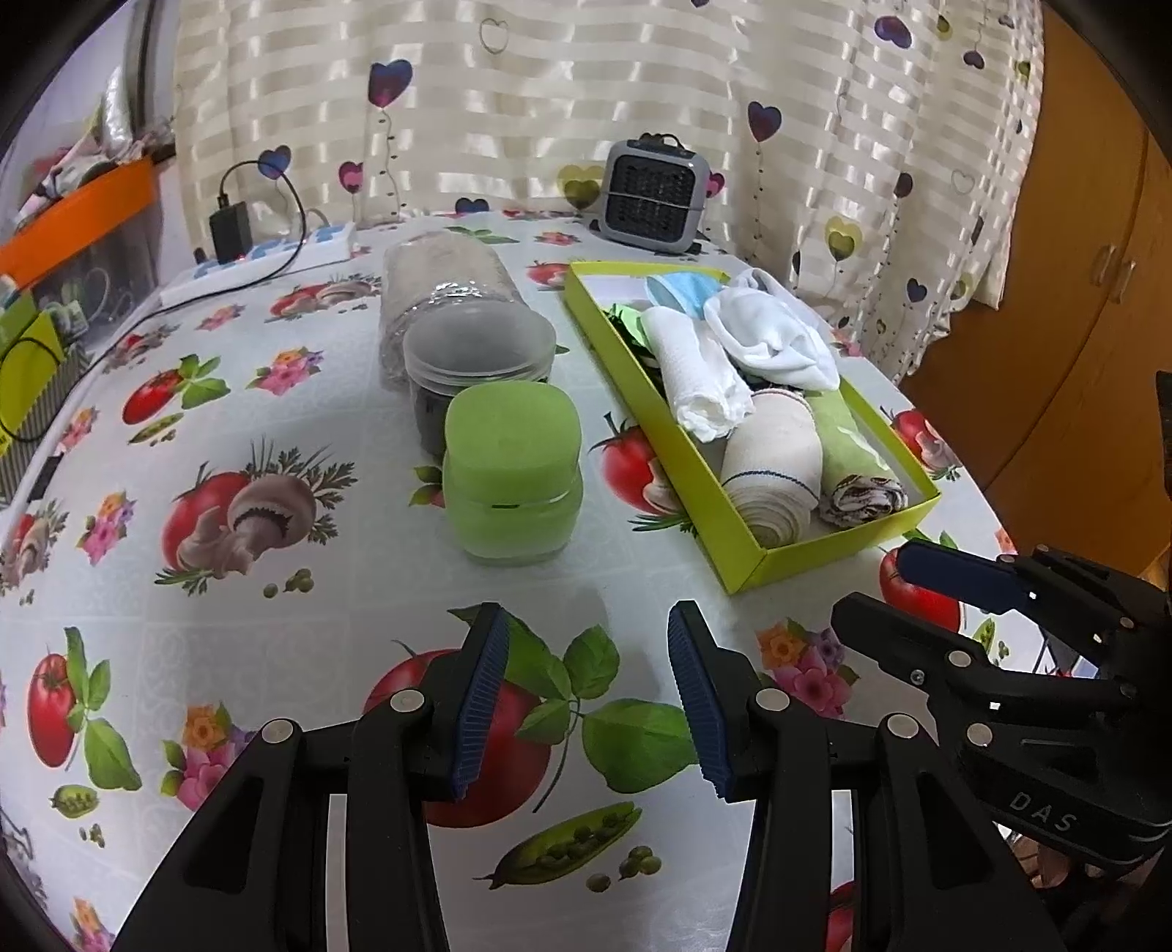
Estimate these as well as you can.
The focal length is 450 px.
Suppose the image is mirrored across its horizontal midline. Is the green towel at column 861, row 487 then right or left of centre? Right.
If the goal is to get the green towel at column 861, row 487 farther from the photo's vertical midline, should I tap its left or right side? Left.
